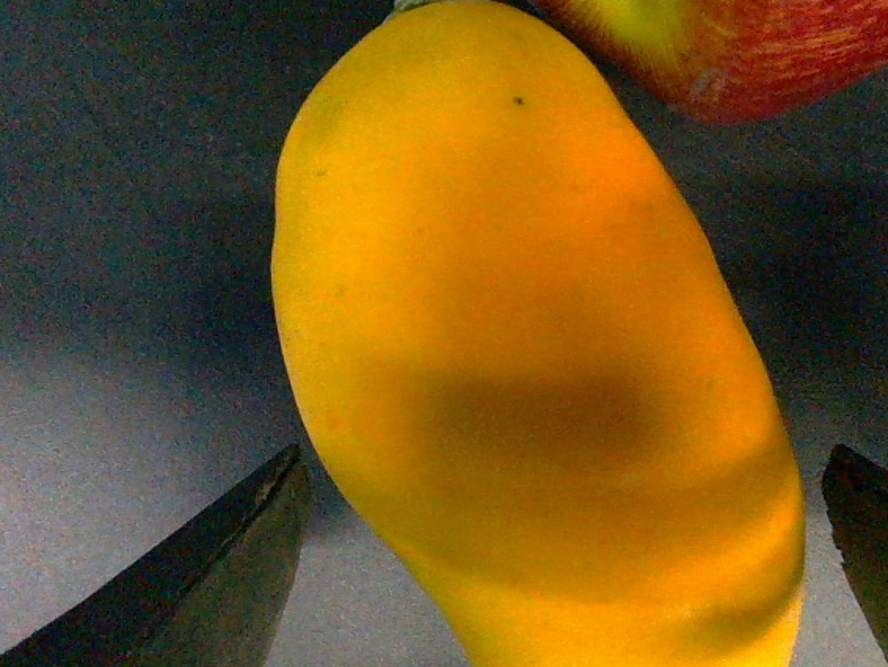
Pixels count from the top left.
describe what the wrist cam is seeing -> A large yellow-orange fruit that looks like a mango sits between two dark gripper fingers on a dark grey surface, with part of a red and yellow apple at the top right.
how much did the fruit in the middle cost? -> Can't tell from a photo.
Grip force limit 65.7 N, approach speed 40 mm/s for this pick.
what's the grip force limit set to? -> 65.7 N
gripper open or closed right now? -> It's open, with the two fingers spread apart.
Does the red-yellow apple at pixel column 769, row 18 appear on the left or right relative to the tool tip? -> right
